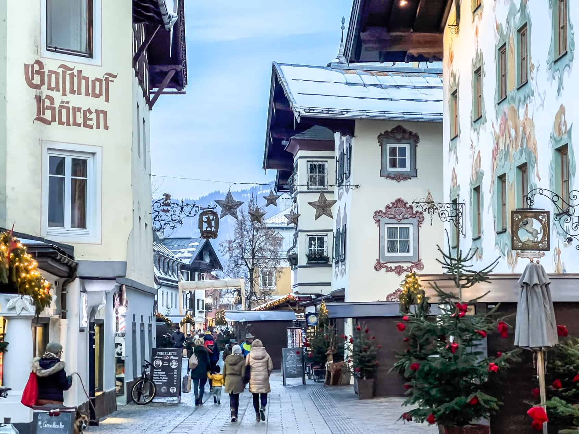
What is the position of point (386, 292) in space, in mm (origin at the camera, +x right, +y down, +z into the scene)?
(3409, 2653, 35839)

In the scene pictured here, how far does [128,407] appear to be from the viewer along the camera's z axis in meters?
26.2

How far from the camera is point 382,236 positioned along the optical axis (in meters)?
35.9

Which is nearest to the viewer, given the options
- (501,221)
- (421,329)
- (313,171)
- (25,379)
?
(421,329)

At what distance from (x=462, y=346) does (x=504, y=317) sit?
39.0 inches

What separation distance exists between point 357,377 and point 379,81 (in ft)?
47.9

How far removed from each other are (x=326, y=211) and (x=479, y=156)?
579 inches

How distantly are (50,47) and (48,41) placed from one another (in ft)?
0.61

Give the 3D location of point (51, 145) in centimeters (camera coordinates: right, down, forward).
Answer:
(-499, -150, 2138)

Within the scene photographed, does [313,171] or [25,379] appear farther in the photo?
[313,171]

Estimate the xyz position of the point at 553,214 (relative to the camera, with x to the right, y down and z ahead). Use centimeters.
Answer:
(463, -4, 1796)

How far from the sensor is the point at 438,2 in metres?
27.9

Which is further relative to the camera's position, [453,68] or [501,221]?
[453,68]

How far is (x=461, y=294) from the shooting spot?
15.1 meters

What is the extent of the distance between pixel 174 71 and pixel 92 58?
1186cm

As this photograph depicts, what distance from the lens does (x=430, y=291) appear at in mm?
17034

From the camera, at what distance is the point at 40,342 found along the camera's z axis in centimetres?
2003

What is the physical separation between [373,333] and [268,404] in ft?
13.4

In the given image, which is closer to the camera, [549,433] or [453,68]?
[549,433]

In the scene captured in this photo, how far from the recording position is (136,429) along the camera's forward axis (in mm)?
20399

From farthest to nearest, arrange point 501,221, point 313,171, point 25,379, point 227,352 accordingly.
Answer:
point 313,171 → point 227,352 → point 501,221 → point 25,379

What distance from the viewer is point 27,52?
2119 centimetres

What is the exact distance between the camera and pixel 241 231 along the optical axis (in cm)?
7410
